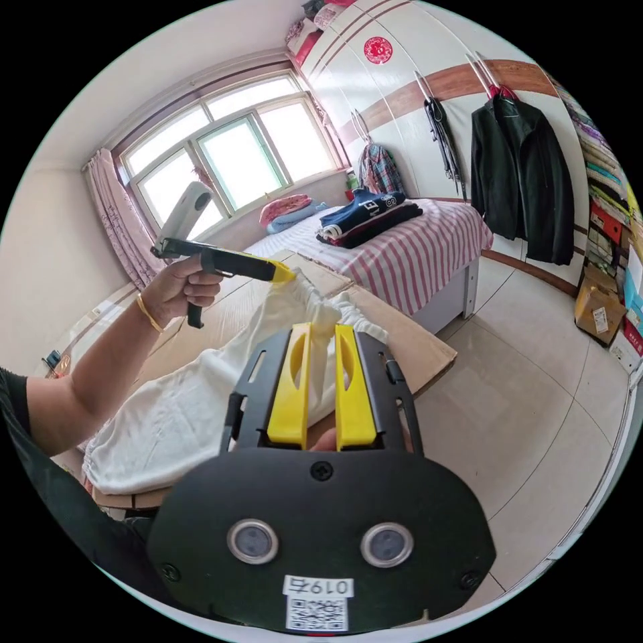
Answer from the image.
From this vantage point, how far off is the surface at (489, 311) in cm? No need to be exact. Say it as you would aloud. One hundred seventeen centimetres
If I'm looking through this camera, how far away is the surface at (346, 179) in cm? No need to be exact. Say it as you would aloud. Two hundred ninety-four centimetres
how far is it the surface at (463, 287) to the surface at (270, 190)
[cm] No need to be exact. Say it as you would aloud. Three hundred forty-nine centimetres
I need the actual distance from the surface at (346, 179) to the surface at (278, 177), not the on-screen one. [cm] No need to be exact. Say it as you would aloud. One hundred thirty centimetres
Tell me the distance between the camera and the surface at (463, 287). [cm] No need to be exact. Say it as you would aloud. One hundred seven centimetres
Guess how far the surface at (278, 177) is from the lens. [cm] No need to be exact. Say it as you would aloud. Two hundred eighty-two centimetres
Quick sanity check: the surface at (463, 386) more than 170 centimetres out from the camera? No
